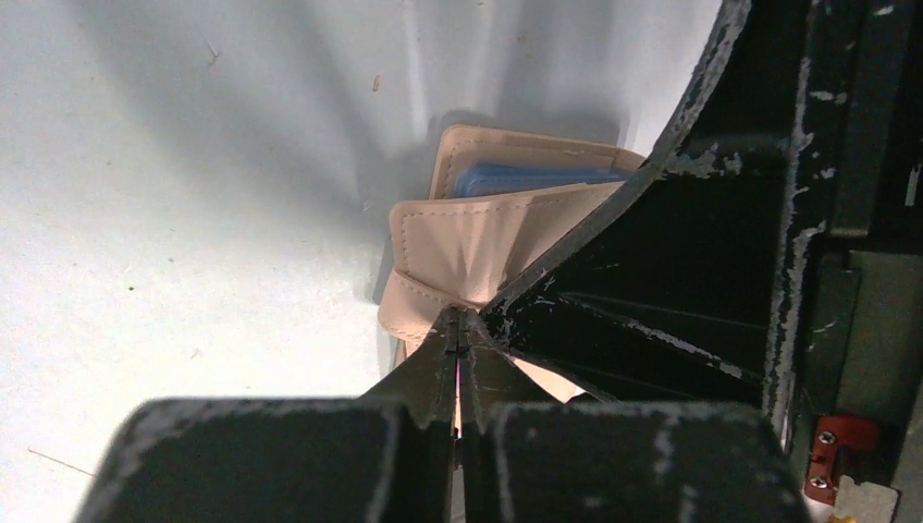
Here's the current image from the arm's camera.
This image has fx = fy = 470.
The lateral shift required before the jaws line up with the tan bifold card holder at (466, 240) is 0.2 centimetres right.
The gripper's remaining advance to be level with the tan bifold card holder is 1.1 centimetres.
